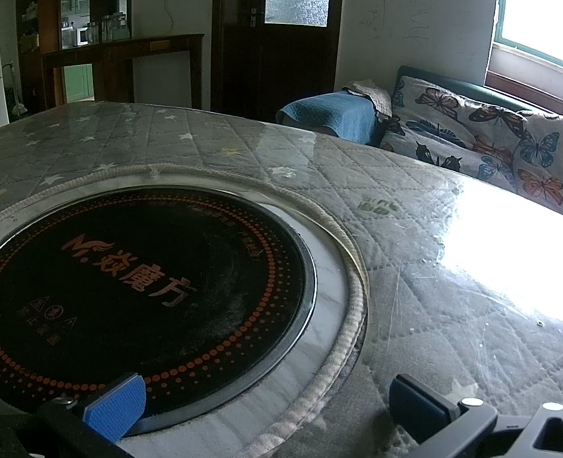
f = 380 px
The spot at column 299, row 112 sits 121.7 centimeters from the camera.
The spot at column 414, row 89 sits 155.0 centimeters from the camera.
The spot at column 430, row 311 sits 19.7 centimeters from the camera.
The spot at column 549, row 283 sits 23.5 centimeters from the camera.
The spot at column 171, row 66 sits 236.9 centimeters from the camera.
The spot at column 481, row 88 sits 147.9 centimeters from the camera.
